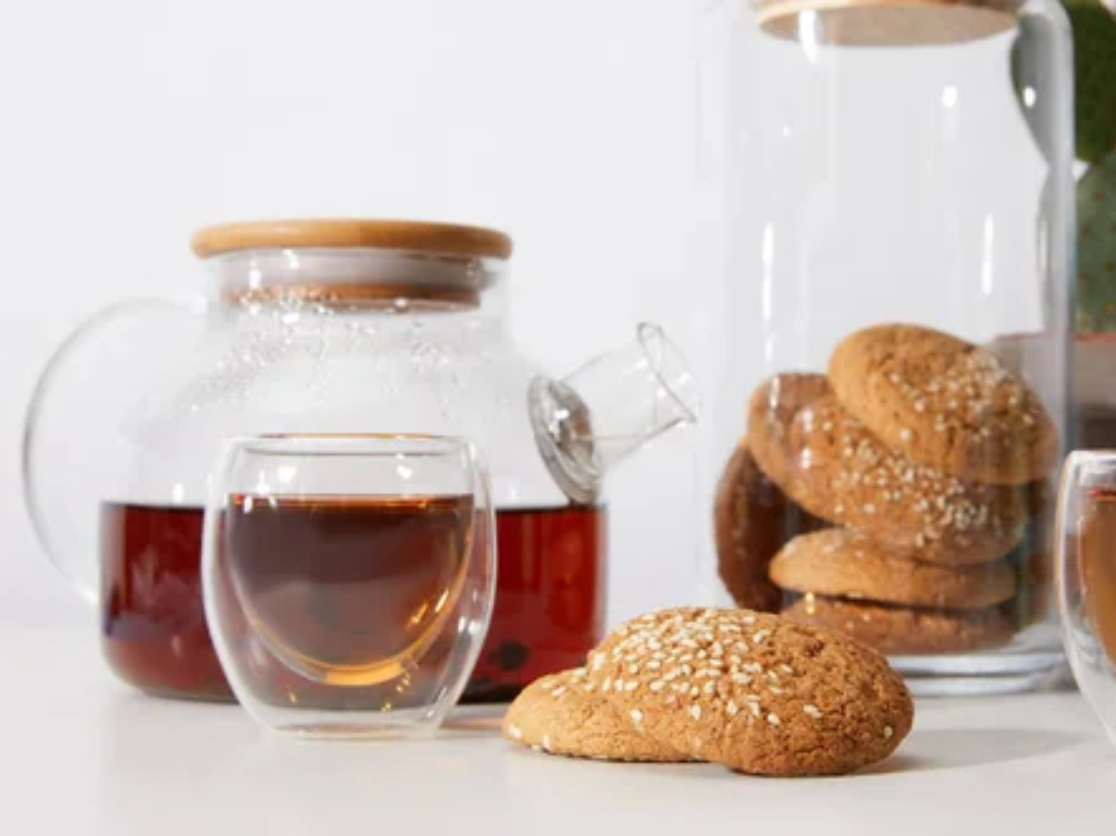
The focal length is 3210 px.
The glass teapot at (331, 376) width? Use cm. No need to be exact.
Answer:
approx. 18 cm
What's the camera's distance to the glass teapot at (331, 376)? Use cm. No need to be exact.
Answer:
approx. 86 cm
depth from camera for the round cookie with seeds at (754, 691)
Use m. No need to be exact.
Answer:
approx. 0.74 m
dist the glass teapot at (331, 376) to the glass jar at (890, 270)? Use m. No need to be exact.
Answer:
approx. 0.17 m
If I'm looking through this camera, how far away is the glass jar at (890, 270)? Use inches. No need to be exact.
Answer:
approx. 37 in
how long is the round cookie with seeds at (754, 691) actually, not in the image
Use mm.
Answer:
approx. 77 mm
